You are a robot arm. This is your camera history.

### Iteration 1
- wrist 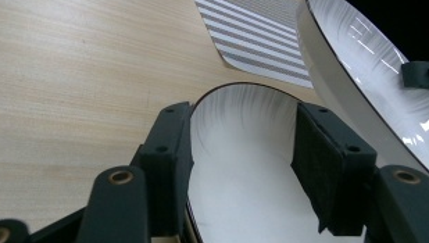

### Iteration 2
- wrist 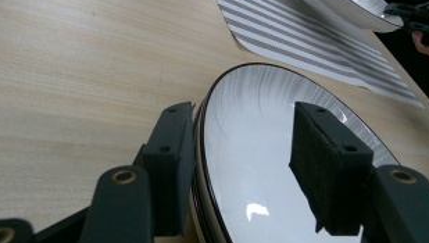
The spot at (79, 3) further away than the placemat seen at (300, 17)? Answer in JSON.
{"estimate": false}
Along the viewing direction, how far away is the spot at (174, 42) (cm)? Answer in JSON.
{"estimate_cm": 22.9}
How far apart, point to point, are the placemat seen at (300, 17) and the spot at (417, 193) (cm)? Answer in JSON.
{"estimate_cm": 43.6}
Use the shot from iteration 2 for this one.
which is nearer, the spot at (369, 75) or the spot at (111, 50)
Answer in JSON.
{"estimate": "spot at (111, 50)"}
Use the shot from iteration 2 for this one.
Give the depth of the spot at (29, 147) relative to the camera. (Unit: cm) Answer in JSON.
{"estimate_cm": 12.7}
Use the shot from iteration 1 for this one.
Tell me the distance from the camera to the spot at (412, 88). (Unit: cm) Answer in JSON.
{"estimate_cm": 25.9}
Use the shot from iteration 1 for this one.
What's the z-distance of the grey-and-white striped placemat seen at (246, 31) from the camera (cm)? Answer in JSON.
{"estimate_cm": 37.9}
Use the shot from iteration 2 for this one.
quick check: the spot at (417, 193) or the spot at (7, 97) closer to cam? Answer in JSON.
{"estimate": "spot at (417, 193)"}
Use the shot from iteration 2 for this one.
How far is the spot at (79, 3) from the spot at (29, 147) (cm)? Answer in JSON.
{"estimate_cm": 11.3}
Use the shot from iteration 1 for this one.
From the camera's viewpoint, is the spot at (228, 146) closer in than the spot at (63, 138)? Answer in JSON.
{"estimate": false}
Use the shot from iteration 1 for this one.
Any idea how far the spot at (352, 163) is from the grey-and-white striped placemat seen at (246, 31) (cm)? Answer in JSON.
{"estimate_cm": 33.3}
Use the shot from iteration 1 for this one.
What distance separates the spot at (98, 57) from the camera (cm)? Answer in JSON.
{"estimate_cm": 20.9}
